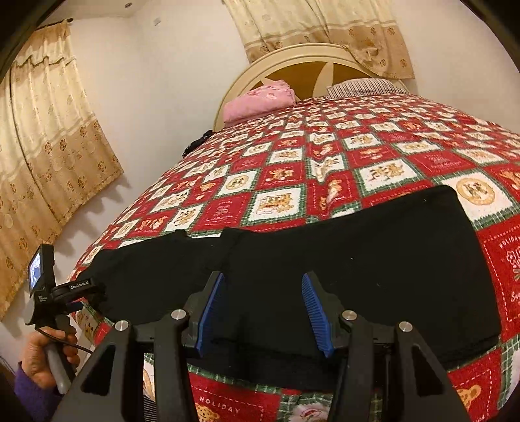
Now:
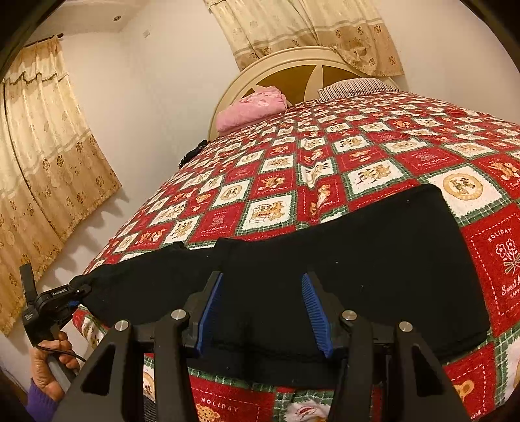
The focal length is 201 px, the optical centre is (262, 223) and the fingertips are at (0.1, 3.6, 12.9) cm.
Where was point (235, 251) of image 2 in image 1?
[241, 241]
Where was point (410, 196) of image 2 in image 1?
[426, 195]
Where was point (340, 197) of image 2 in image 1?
[352, 193]
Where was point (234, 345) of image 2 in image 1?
[235, 344]
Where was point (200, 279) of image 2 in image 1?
[203, 272]
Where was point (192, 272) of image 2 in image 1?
[195, 263]
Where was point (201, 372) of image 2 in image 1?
[201, 369]
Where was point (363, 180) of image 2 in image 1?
[376, 178]
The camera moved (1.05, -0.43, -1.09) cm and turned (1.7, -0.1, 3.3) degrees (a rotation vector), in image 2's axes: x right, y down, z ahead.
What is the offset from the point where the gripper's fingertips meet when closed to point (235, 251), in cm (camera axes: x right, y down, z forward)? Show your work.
In image 1: (241, 241)
Lens distortion: small
Without the rotation = (241, 241) rotated by (-1.7, 0.1, -3.3) degrees = (243, 248)
Shift in x = 243 - 235 = 8 px, too small to triangulate
Depth by eye ~ 21.4 cm
Right of the camera = (x - centre x) * depth / focal length = (235 - 262) * 21.4 / 201 = -2.9 cm
Down from the camera = (y - centre y) * depth / focal length = (251 - 223) * 21.4 / 201 = 3.0 cm
Offset = (right, down, depth) - fingertips = (-2.9, 3.0, 21.4) - (0.1, 3.6, 12.9) = (-3.0, -0.6, 8.5) cm
Between the fingers? no
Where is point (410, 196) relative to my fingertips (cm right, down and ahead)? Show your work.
In image 1: (426, 195)
Lens distortion: too large to triangulate
Depth by eye ~ 13.6 cm
Right of the camera ~ 12.6 cm
Down from the camera ~ -2.3 cm
Offset = (right, down, depth) - fingertips = (12.6, -2.3, 13.6) - (0.1, 3.6, 12.9) = (12.5, -5.9, 0.7) cm
Between the fingers? no
